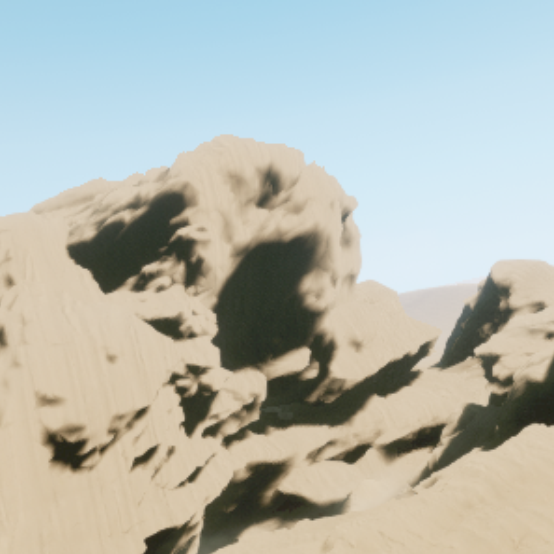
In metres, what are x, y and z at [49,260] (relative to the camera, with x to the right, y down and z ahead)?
(-22.05, -1.89, 66.67)

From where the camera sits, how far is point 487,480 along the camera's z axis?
31.8 meters

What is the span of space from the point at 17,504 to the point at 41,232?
29583 mm

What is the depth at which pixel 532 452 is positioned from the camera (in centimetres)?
3334

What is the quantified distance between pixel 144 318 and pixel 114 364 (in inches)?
310

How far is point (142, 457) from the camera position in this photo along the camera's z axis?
2193 inches

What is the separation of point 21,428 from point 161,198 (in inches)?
1139

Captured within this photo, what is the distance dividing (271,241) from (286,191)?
874 cm

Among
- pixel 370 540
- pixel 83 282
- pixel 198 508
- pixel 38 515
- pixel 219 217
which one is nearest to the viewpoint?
pixel 370 540

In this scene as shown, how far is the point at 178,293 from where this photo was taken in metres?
66.4

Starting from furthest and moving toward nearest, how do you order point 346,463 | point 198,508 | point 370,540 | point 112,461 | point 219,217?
point 346,463
point 219,217
point 198,508
point 112,461
point 370,540

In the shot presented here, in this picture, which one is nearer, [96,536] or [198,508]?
[96,536]

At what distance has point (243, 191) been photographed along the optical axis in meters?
74.0

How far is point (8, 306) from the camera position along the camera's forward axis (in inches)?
2263

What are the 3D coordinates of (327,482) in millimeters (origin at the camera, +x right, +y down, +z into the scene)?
(6641, 24745, 73739)

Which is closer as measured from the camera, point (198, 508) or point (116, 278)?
point (198, 508)

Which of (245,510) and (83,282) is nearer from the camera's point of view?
(83,282)

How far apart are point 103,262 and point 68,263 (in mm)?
3457

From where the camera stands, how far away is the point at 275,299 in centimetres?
7940

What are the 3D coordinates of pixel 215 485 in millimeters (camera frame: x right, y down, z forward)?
(-5428, 20695, 63126)

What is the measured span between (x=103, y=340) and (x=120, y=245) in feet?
58.4

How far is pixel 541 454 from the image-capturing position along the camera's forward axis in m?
32.5

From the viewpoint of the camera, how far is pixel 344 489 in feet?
233
